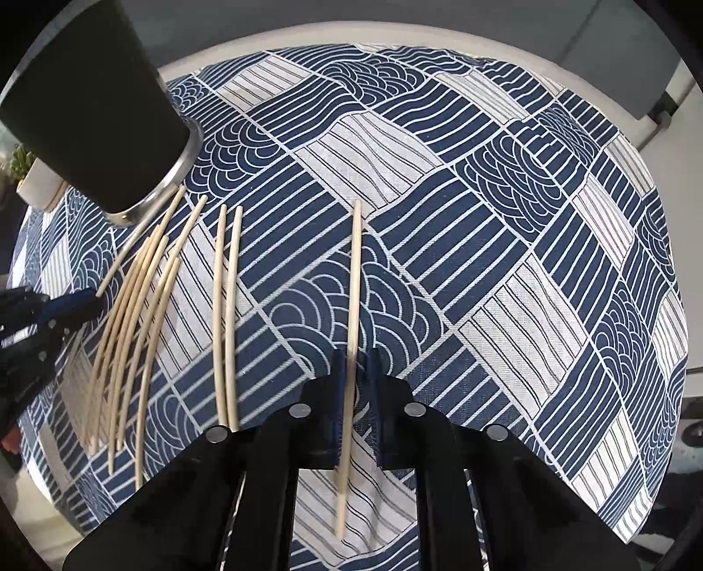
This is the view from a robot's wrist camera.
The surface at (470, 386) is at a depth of 126 mm.
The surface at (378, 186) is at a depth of 154 mm.
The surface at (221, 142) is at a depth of 171 mm.
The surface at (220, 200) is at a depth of 157 mm.
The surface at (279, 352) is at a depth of 133 mm.
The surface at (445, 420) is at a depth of 73 mm.
